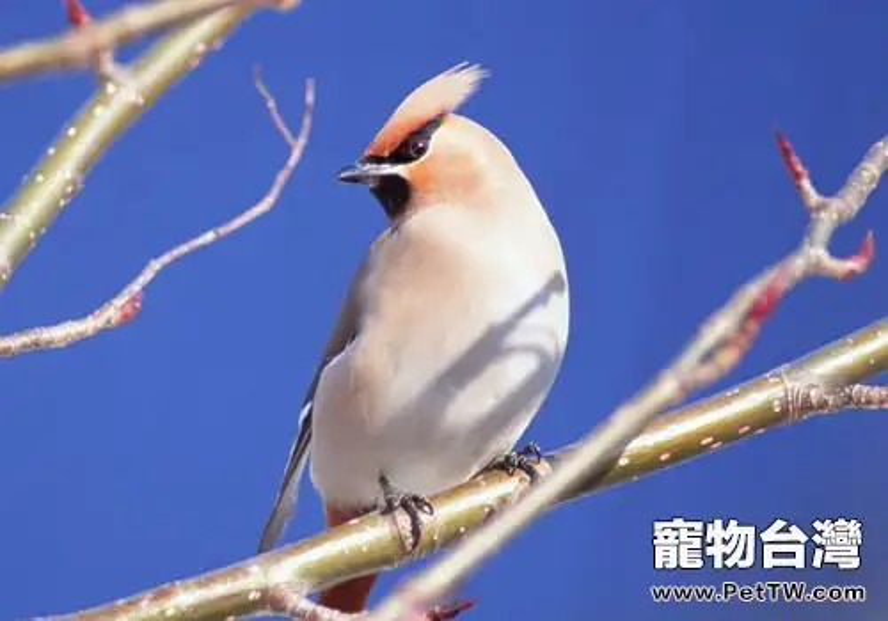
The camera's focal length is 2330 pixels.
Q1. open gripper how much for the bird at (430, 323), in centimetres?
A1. 5.8 cm

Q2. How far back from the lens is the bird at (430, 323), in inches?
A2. 23.4 in

